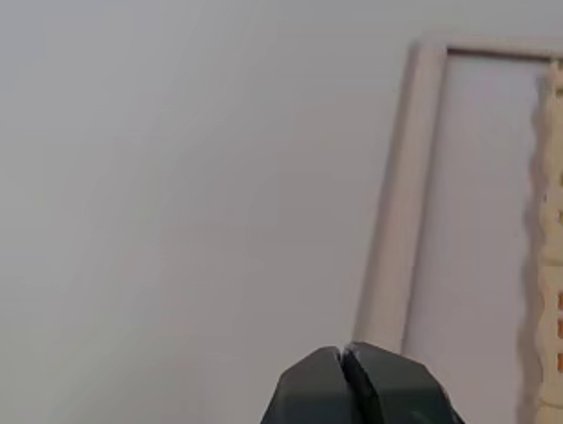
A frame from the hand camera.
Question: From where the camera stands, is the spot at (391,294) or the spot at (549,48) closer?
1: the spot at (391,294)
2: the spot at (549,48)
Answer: 1

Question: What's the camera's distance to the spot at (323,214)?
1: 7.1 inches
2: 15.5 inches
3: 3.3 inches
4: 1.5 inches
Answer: 1

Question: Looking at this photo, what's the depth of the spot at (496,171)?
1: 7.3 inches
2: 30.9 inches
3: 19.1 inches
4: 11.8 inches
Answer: 1

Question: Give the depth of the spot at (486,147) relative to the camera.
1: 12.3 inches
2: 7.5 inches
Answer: 2

